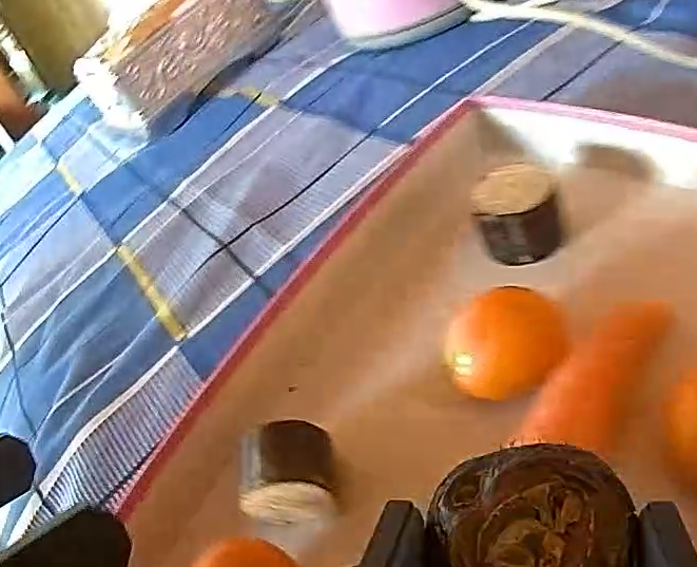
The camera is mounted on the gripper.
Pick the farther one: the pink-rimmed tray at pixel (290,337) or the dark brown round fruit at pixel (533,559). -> pink-rimmed tray
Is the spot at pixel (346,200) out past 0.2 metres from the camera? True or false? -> true
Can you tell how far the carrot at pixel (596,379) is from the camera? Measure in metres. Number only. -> 0.179
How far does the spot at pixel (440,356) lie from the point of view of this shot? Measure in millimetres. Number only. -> 236
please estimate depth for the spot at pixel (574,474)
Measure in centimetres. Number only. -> 11.2
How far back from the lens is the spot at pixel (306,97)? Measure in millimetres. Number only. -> 461
